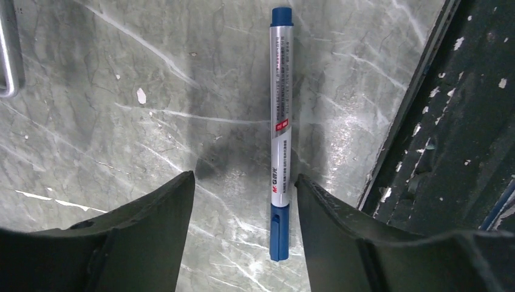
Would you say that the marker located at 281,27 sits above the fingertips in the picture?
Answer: yes
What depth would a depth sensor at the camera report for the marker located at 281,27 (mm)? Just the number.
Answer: 117
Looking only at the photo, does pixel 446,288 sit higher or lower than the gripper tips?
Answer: lower
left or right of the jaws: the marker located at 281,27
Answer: right
